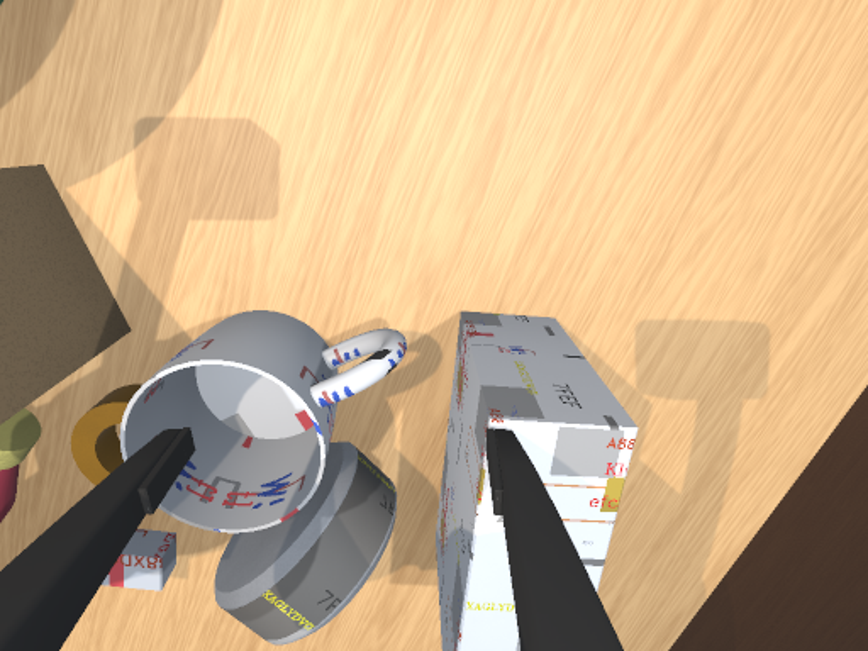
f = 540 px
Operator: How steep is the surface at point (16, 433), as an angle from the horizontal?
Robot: 90 degrees.
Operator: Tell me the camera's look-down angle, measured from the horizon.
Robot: 70 degrees.
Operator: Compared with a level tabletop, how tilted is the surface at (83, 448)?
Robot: 0 degrees.
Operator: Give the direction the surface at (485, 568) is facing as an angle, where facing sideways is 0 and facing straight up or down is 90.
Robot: 90 degrees.
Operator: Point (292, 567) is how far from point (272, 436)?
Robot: 8.5 cm.
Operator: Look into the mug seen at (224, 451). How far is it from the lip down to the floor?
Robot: 6.3 cm.
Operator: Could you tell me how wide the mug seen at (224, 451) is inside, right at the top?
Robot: 7.3 cm.
